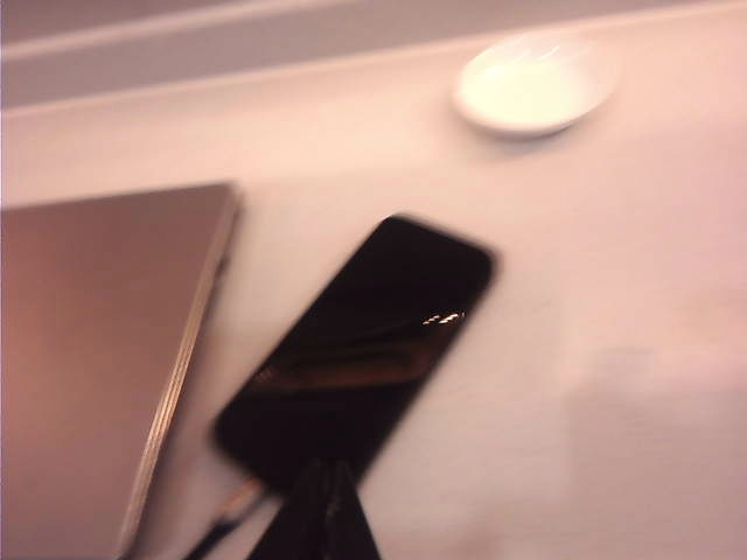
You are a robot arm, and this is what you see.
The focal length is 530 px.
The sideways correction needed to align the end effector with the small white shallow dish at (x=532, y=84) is 11.2 cm to the right.
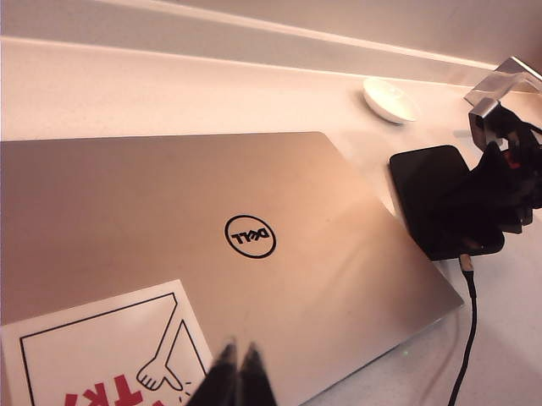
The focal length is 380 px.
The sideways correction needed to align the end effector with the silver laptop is 1.8 cm to the right.
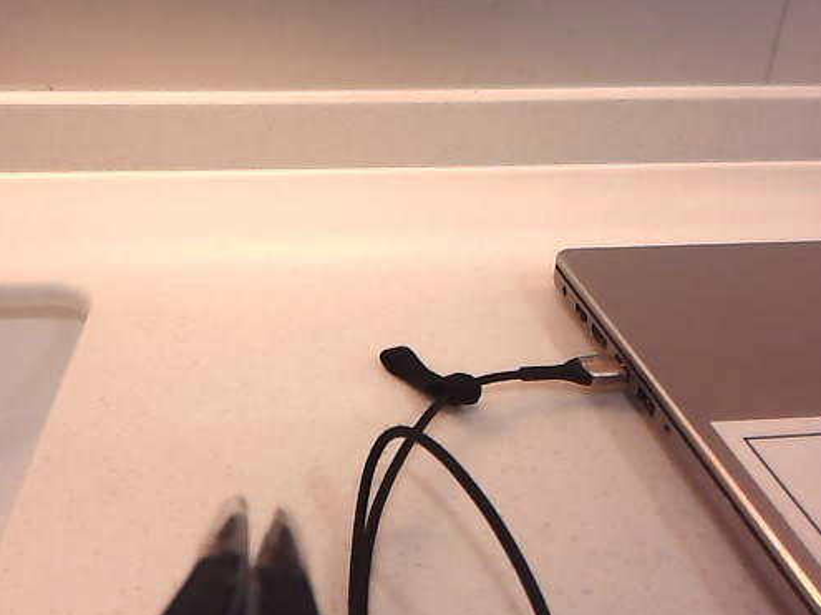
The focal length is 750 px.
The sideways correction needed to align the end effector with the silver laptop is 16.8 cm to the right.
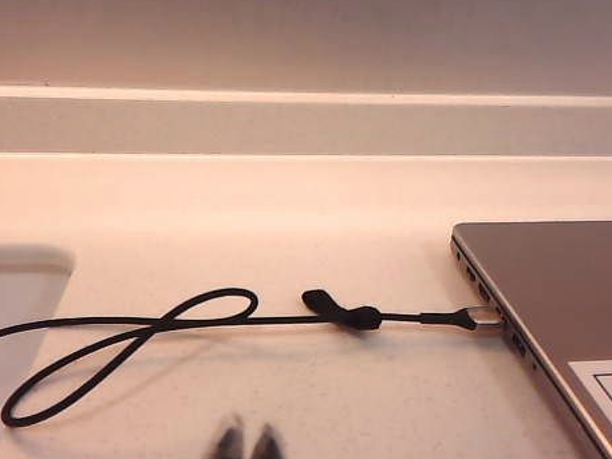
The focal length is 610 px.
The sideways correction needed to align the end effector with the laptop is 15.3 cm to the right.
